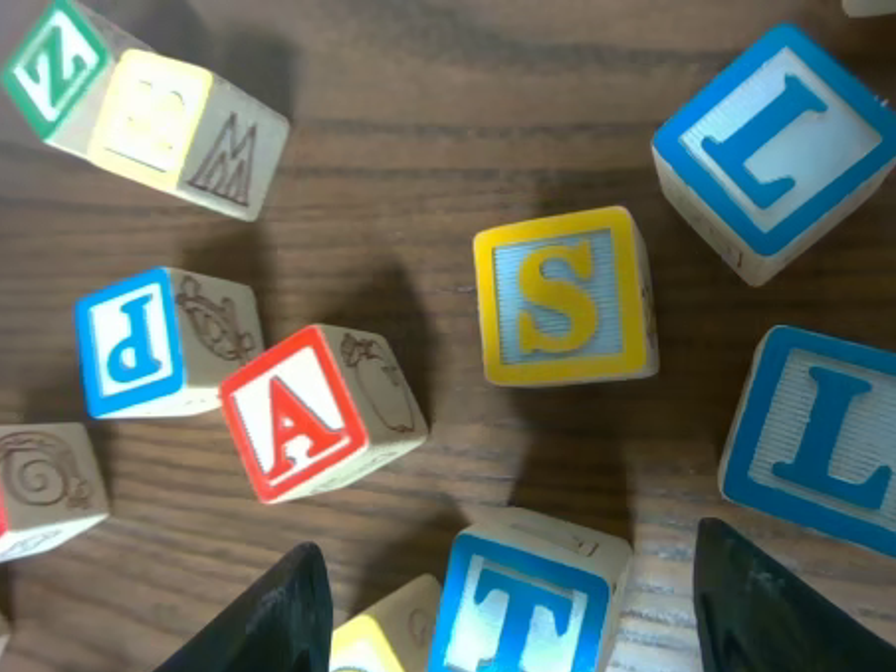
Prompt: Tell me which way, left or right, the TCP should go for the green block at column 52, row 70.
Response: Left.

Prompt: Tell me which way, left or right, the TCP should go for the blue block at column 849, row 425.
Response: Right.

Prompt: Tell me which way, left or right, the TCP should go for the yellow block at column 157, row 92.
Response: Left.

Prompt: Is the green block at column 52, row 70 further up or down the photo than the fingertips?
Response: Up.

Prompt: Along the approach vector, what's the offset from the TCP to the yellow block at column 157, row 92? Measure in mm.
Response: Approximately 91 millimetres.

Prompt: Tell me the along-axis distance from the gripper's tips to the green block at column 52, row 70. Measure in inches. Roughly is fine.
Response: Approximately 4 inches.

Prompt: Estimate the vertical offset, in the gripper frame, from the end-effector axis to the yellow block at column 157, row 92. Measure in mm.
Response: 65 millimetres up.

